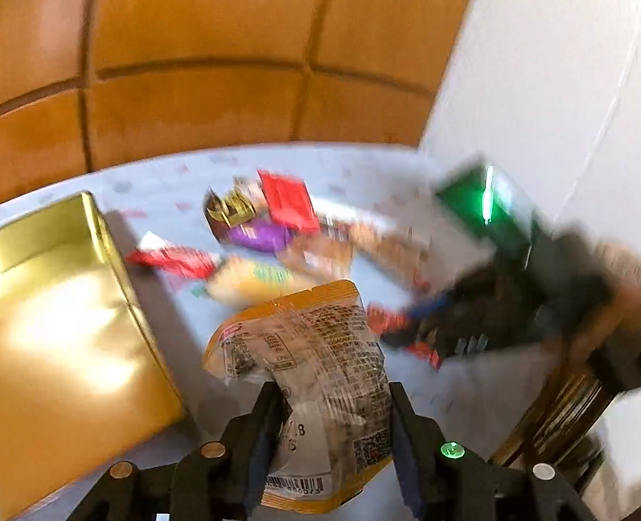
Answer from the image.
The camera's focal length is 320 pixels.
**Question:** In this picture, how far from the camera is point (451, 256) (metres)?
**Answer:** ~0.387 metres

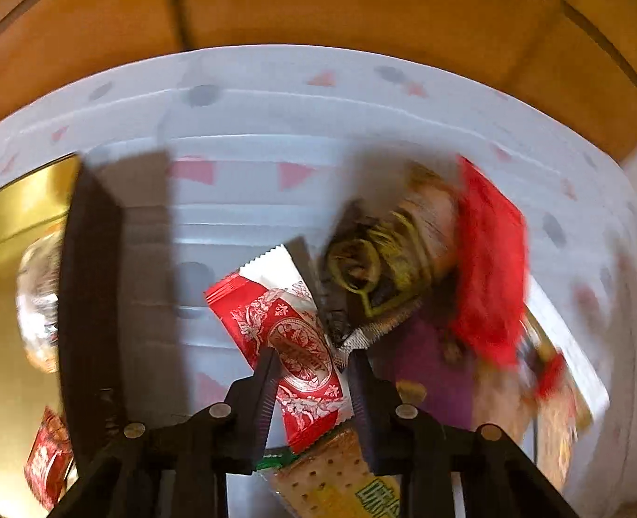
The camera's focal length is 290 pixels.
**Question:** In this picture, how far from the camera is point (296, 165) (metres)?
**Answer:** ~0.176 metres

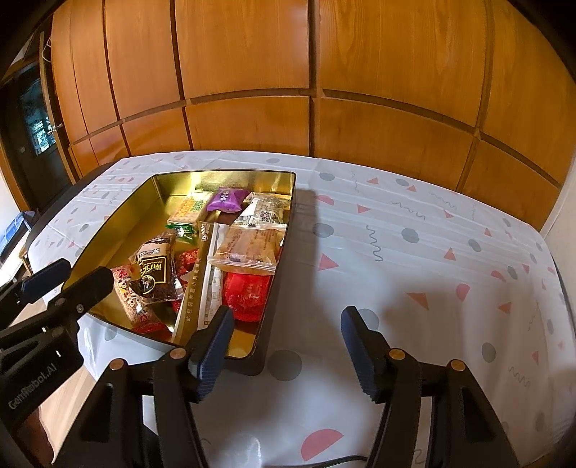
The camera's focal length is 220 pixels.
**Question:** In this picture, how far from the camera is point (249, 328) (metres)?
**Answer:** ~0.209 metres

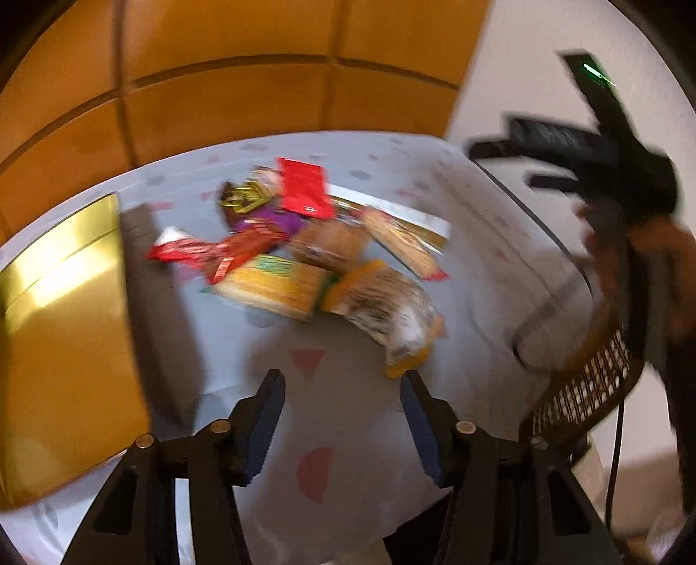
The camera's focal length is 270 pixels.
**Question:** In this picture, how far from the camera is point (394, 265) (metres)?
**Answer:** ~0.251 metres

